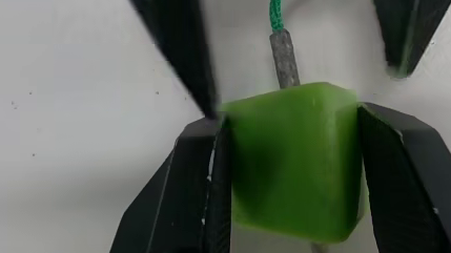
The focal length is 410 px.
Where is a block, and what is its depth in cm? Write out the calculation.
Position in the image: (295, 160)
Edges: (290, 88), (303, 238)
Size in pixels = sqrt((303 - 290)**2 + (238 - 88)**2) = 151 px
True size ~ 3.0 cm
Distance from the camera = focal length * true size / size in pixels = 410 * 3.0 / 151 = 8.1 cm
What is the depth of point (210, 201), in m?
0.066
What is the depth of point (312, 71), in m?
0.102
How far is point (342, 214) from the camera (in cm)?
7.7
